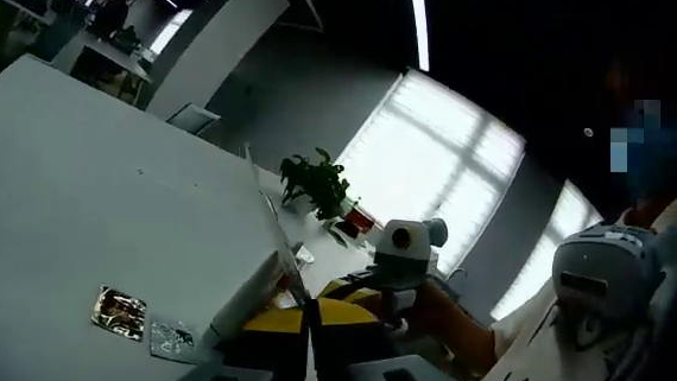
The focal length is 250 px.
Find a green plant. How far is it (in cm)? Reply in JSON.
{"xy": [318, 182], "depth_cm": 116.2}
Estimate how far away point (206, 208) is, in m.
0.620
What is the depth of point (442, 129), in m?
2.429
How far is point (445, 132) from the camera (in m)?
2.408
